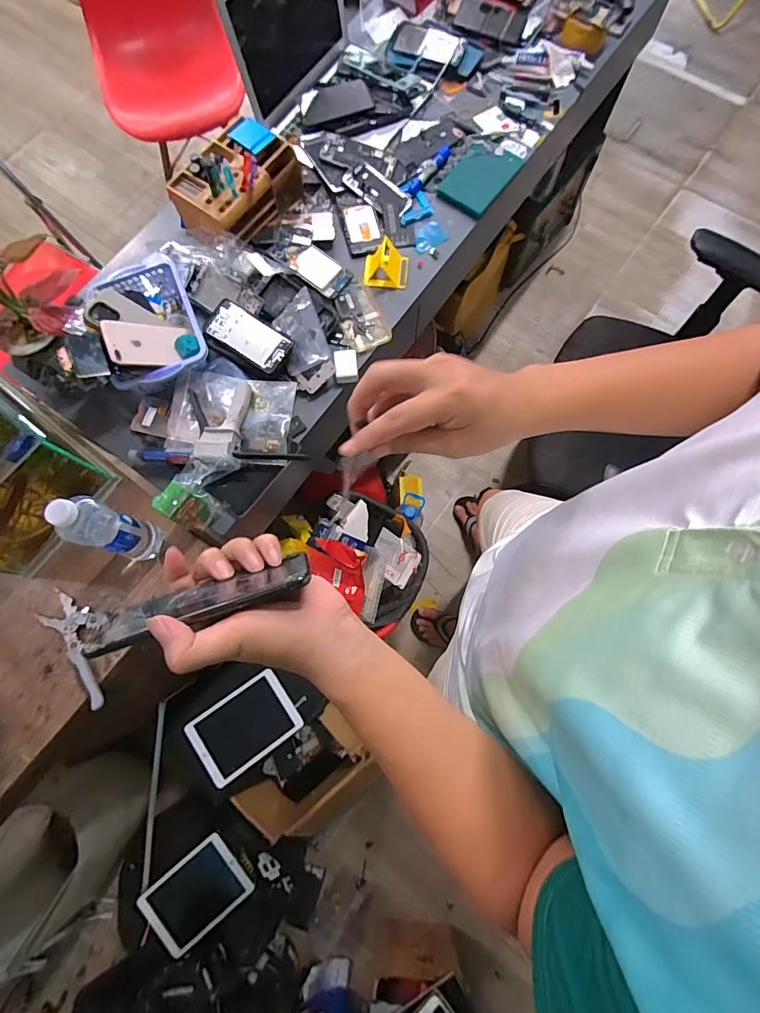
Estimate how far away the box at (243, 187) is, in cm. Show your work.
Edge pixels: (185, 228), (288, 142)
Actual size across the line of sight ≈ 24.9 cm
Size in pixels = sqrt((288 - 185)^2 + (228 - 142)^2) = 134 px
Focal length ≈ 450 px
Depth = focal length * actual size / size in pixels = 450 * 24.9 / 134 = 83.6 cm
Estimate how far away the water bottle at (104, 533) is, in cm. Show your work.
Edge pixels: (44, 509), (166, 549)
Actual size across the line of sight ≈ 17.9 cm
Size in pixels = sqrt((166 - 44)^2 + (549 - 509)^2) = 128 px
Depth = focal length * actual size / size in pixels = 450 * 17.9 / 128 = 62.9 cm
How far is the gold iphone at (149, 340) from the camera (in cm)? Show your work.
Edge pixels: (102, 339), (198, 346)
Actual size across the line of sight ≈ 16.0 cm
Size in pixels = sqrt((198 - 102)^2 + (346 - 339)^2) = 96 px
Depth = focal length * actual size / size in pixels = 450 * 16.0 / 96 = 75.0 cm
